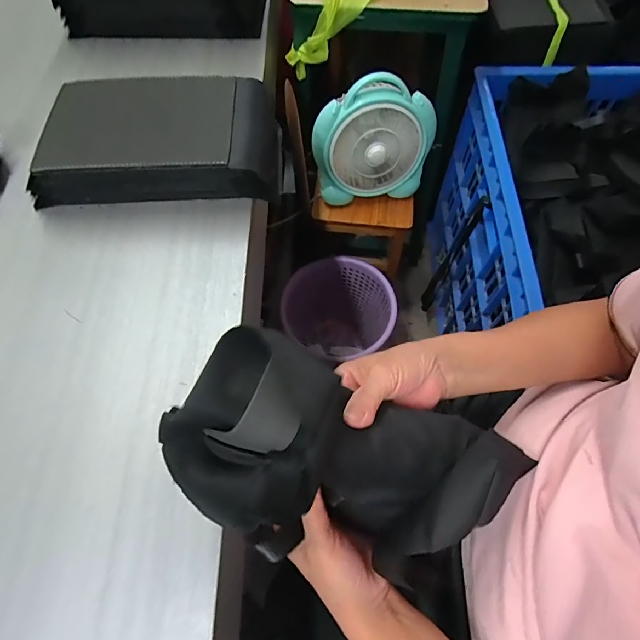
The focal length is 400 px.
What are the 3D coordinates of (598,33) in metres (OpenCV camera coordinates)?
(0.579, -0.597, 0.835)

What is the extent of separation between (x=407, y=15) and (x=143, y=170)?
53.3 centimetres

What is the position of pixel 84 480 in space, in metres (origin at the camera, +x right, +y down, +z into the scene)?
(-0.213, 0.145, 0.363)

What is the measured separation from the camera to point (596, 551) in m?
0.259

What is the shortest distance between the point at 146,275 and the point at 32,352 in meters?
0.138

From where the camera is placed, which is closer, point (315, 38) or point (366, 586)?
point (366, 586)

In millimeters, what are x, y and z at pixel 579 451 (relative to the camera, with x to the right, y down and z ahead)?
(204, 103, 315)

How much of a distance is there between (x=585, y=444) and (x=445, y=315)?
79.9 centimetres

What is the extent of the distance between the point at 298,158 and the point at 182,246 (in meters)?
0.371

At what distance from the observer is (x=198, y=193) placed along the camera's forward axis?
48.7cm

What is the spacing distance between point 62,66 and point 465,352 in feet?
2.429

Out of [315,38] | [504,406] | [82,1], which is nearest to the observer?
[504,406]

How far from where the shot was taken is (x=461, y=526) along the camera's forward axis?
0.283 metres

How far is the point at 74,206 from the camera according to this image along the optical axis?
0.507 m

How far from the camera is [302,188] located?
0.834 metres

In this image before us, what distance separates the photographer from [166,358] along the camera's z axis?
41.5cm

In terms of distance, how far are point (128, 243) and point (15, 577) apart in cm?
34.2

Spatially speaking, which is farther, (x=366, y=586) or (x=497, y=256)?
(x=497, y=256)

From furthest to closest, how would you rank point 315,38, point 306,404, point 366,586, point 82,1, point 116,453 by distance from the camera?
point 315,38 > point 82,1 > point 116,453 > point 366,586 > point 306,404

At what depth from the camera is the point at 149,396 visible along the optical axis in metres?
0.400

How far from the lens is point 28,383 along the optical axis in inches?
16.01

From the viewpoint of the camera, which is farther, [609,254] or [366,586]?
[609,254]

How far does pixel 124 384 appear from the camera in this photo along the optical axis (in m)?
0.406
